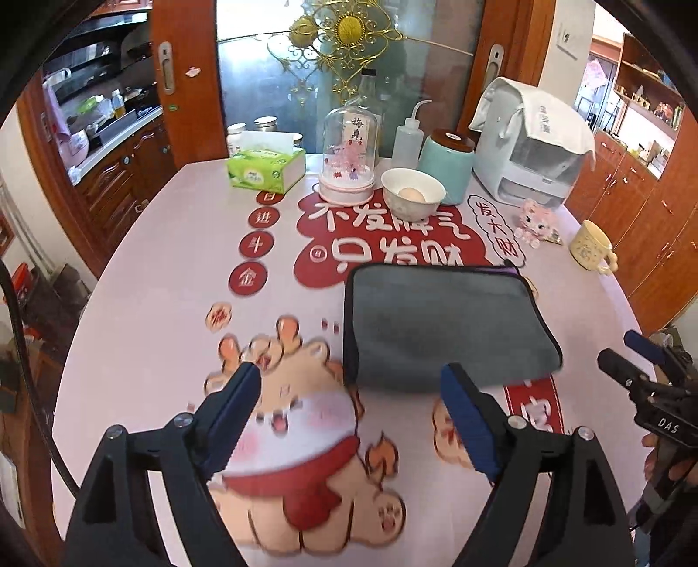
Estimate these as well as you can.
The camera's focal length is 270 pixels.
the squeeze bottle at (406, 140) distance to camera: 49.9 cm
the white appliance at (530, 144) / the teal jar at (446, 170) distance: 22.4 cm
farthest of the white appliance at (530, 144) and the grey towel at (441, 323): the white appliance
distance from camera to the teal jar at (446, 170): 43.1 cm
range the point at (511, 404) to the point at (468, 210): 39.0 cm
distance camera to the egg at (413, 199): 42.6 cm
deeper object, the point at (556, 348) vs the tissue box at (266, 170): the tissue box at (266, 170)
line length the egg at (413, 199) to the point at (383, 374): 30.4 cm
